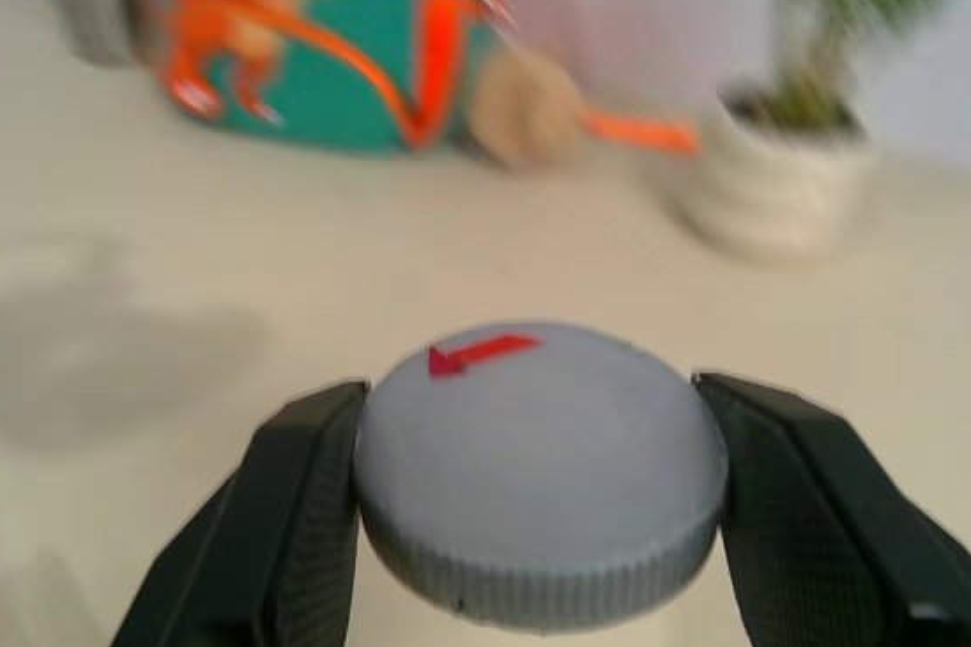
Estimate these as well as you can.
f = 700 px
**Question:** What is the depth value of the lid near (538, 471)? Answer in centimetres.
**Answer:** I'd say 8.4 centimetres.

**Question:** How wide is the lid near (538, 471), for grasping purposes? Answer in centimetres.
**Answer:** Approximately 4.6 centimetres.

